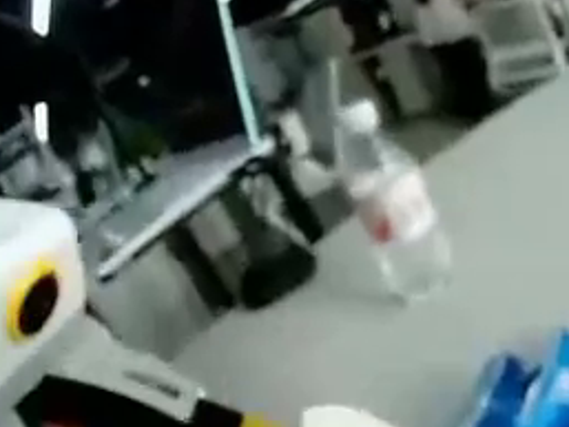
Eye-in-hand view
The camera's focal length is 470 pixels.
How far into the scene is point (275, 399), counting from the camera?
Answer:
0.37 metres.
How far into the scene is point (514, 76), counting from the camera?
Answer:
2.58 metres.
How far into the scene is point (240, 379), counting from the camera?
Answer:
0.42 metres.
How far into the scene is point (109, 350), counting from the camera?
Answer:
0.19 metres.
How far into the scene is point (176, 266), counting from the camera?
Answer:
1.92 metres.
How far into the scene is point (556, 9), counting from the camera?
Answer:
2.69 metres.
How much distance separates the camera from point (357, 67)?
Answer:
4.29 metres.
